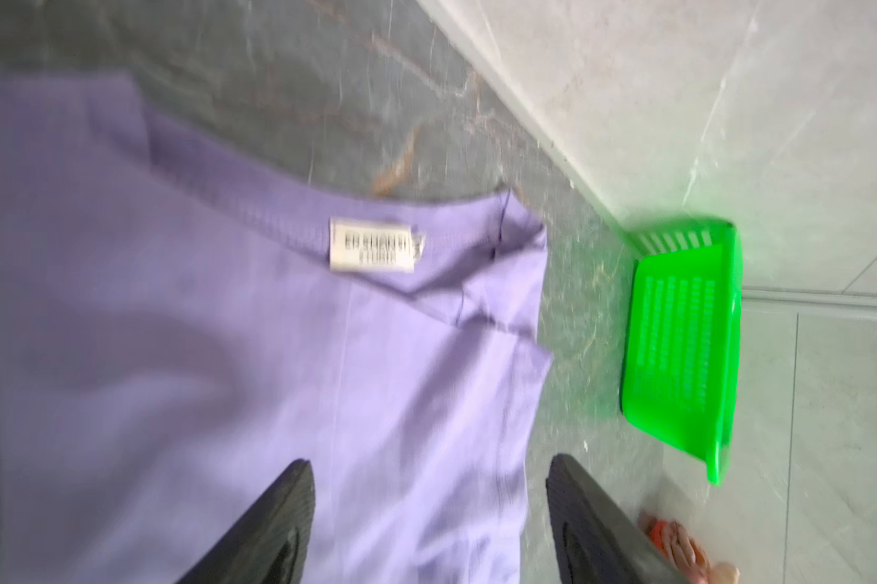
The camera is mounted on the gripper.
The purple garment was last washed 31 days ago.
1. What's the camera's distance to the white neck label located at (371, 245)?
From where the picture was taken, the white neck label located at (371, 245) is about 14.3cm away.
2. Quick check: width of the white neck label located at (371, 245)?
The estimated width of the white neck label located at (371, 245) is 1.9cm.
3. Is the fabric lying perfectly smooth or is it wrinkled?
Wrinkled, with some folds
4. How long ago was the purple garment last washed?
31 days ago
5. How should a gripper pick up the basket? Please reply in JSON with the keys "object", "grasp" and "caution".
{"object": "green plastic basket", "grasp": "pinch the rim with one finger on each side of the wall", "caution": "squeeze gently so the thin plastic does not bend or crack"}
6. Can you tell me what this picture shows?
A light purple garment with a small whitish label lies on a dark, veined surface between two dark gripper fingers, with a bright green plastic basket near a pale wall.
